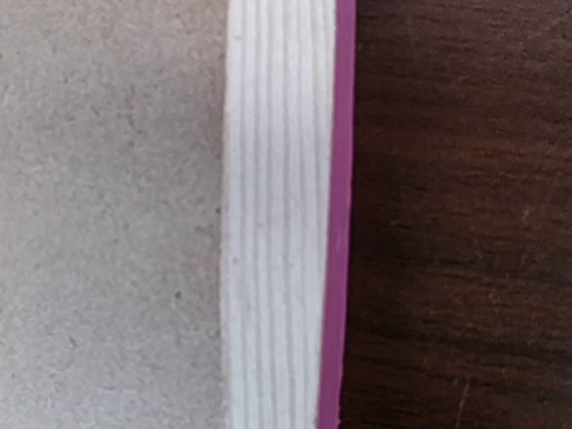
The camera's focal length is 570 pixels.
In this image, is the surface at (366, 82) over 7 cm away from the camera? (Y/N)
Y
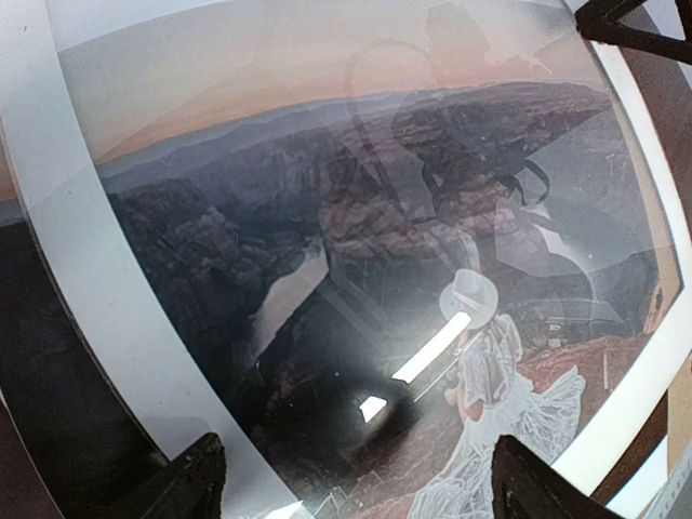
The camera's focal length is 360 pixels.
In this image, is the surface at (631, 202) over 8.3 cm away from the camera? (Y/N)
Y
